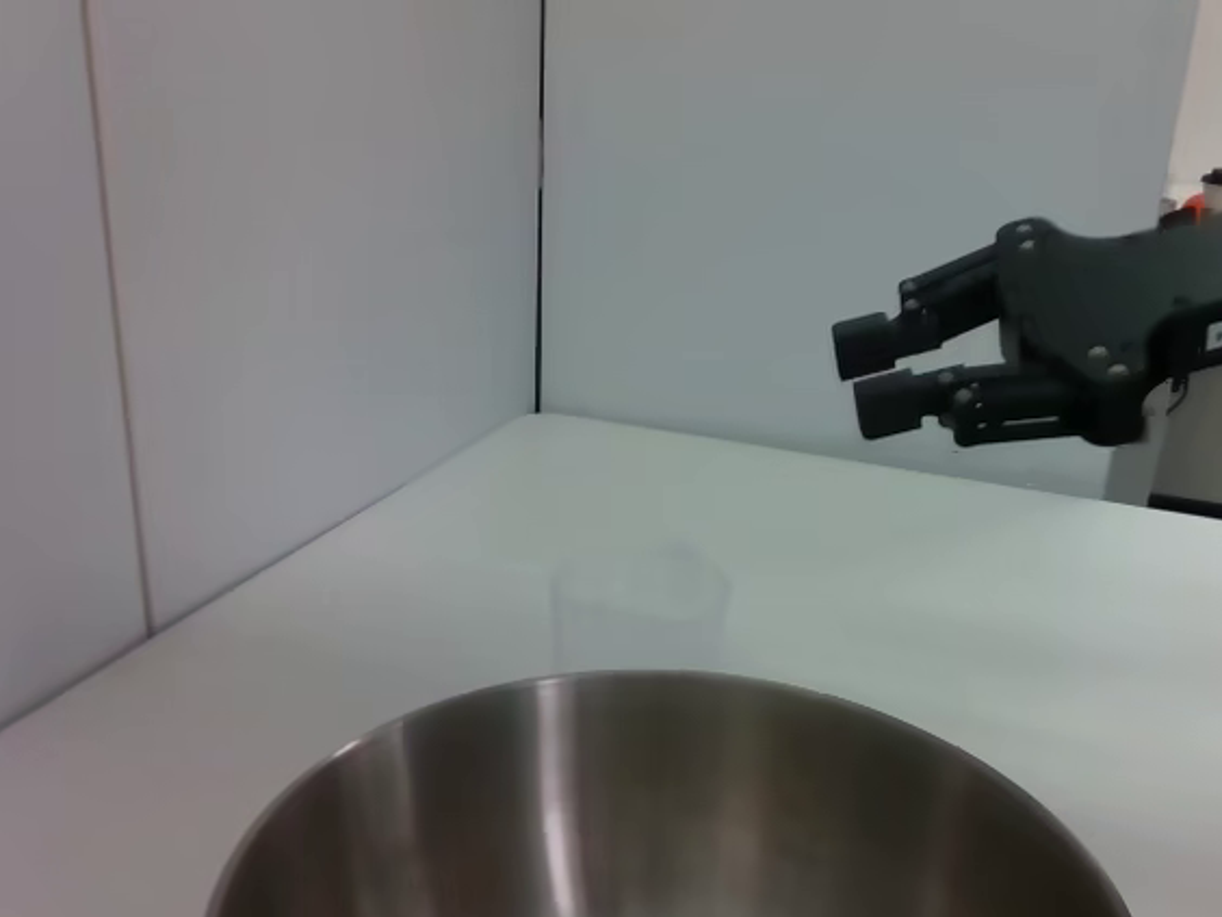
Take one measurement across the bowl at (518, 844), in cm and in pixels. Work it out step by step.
Actual span ≈ 21.7 cm
Edges: (235, 856), (1086, 856)
Apparent span = 1086 − 235 = 851 px
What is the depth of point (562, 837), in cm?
41.1
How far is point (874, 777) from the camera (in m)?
0.408
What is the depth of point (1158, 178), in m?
0.783
